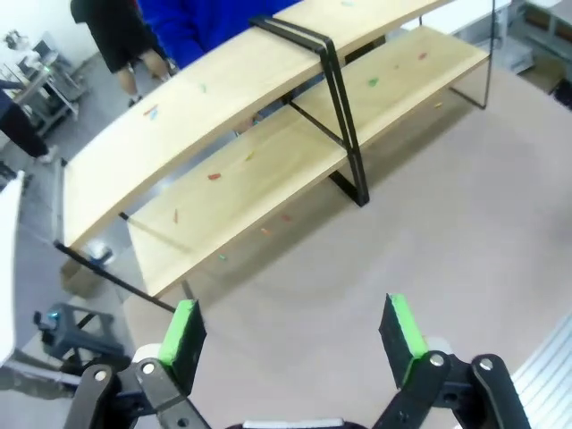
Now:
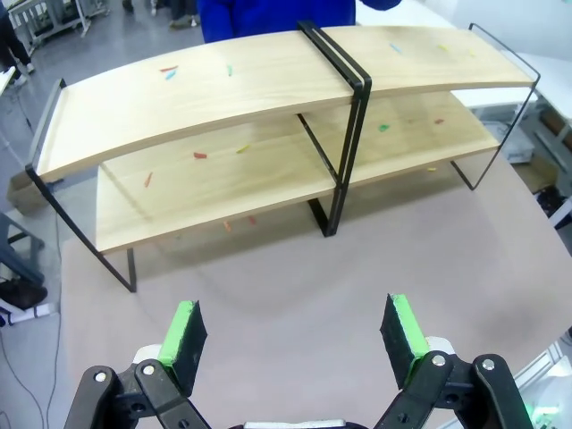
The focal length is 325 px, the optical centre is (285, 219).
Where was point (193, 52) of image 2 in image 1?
[167, 86]
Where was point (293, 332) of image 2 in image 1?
[361, 307]
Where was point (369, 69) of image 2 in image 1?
[328, 32]
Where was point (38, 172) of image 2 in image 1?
[67, 244]
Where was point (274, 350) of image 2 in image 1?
[349, 332]
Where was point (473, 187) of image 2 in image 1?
[483, 106]
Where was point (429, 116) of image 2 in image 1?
[411, 55]
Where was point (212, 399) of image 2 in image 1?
[305, 400]
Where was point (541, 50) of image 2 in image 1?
out of view
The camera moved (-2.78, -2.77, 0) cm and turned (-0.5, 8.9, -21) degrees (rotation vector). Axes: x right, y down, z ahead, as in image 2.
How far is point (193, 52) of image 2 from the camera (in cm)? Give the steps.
In image 1: (167, 86)
Lens distortion: too large to triangulate
Estimated depth ≈ 42.5 cm
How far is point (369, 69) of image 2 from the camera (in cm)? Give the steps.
In image 1: (328, 32)
Lens distortion: too large to triangulate
Estimated depth ≈ 40.0 cm
